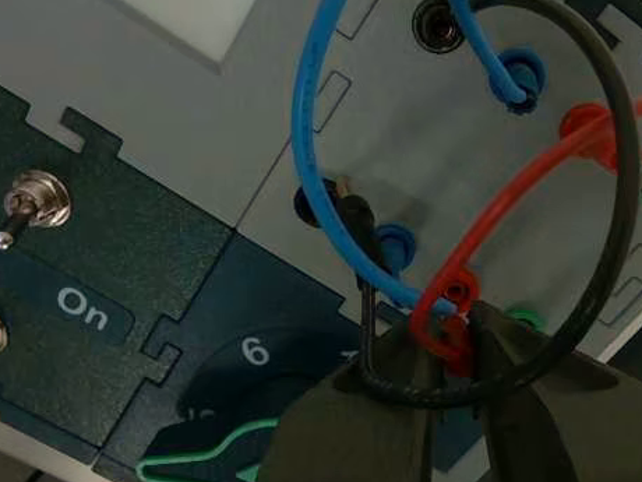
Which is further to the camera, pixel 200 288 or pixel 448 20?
pixel 200 288

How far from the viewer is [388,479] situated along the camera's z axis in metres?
0.07

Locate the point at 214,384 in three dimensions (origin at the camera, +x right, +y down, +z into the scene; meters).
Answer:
(-0.032, 0.045, 0.195)

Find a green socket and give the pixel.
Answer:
(522, 316)

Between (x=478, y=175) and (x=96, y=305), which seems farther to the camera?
(x=96, y=305)

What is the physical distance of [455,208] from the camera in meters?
0.16

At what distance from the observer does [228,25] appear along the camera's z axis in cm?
15.0

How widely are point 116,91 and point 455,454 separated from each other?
0.485 ft

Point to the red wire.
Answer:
(560, 157)

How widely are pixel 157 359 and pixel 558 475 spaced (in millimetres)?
148

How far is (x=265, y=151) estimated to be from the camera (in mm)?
160

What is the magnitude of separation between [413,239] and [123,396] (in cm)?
10.9

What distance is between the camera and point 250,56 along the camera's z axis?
0.497 feet

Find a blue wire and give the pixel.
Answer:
(307, 95)

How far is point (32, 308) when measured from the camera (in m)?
0.20

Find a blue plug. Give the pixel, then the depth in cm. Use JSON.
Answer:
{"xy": [395, 245], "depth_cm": 16.1}

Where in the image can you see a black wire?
[627, 166]

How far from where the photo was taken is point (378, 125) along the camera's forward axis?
0.15 meters

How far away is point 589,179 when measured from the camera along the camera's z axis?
0.15 m

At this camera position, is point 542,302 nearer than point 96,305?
Yes

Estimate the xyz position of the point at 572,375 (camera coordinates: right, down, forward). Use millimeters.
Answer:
(40, 21, 89)

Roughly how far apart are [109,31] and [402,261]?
0.10 metres
